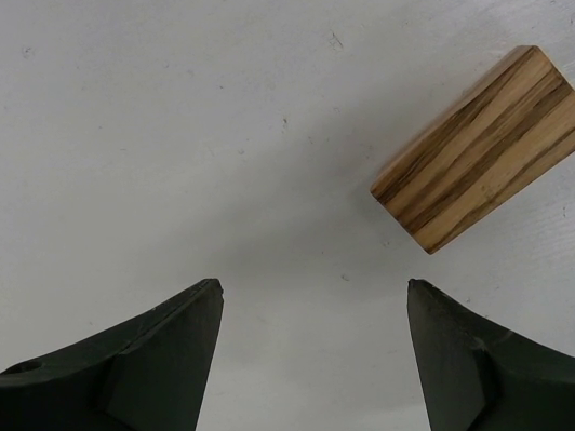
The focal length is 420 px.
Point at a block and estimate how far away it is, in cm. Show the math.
Pixel: (522, 120)
Opposite edges: (397, 221), (566, 83)
Span in the image = √((566 - 397)² + (221 - 83)²) = 218 px
Real span ≈ 5.8 cm
Distance from the camera = focal length × real span / span in the image = 420 × 5.8 / 218 = 11.2 cm
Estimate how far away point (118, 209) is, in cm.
19.5
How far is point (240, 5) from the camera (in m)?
0.146
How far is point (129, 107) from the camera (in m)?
0.172
